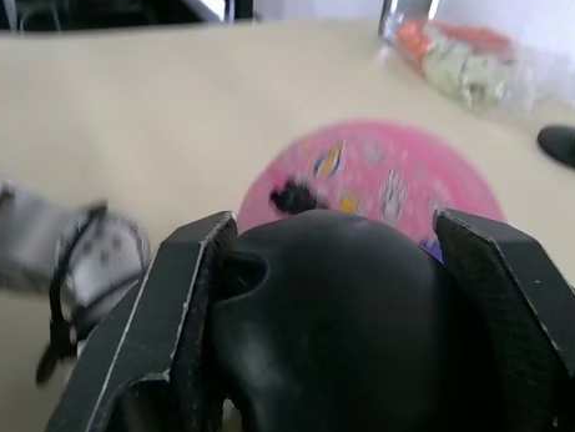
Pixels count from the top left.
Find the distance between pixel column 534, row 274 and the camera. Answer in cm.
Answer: 6.6 centimeters
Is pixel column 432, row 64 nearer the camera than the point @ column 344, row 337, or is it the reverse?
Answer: the point @ column 344, row 337
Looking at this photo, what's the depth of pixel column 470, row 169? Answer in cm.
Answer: 27.3 centimeters
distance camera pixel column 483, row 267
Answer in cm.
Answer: 7.4 centimeters
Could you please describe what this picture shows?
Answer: A close-up view from a gripper shows a rounded black object between its dark jaws, with a pink patterned disc and a few other items on a pale tabletop behind it.
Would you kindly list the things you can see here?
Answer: Dark gripper jaws, a rounded black object, a pink patterned disc, a silvery object with a black cord or strap, a clear bag with orange and pale contents, and a small dark object on a pale table.
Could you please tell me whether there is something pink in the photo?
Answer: Yes, there is.
